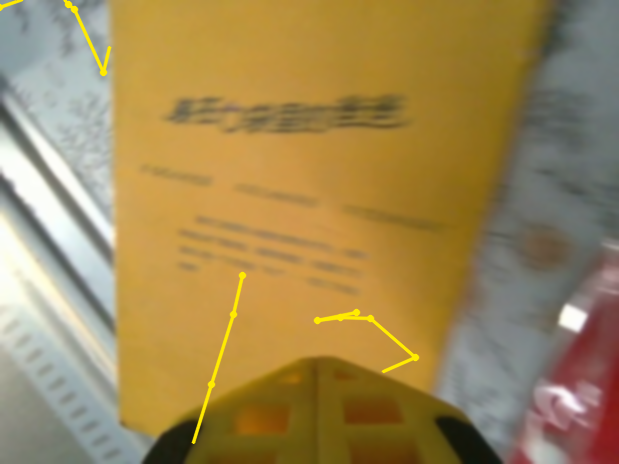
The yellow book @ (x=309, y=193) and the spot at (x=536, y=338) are 101 mm apart.
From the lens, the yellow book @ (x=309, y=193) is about 137 mm away.
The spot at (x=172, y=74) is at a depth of 140 mm.
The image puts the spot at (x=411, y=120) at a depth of 121 mm.
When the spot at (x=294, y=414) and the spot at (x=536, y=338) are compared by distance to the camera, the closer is the spot at (x=294, y=414).
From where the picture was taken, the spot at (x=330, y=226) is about 139 mm away.
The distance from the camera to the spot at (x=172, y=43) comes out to 136 mm.
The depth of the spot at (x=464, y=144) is 119 mm.
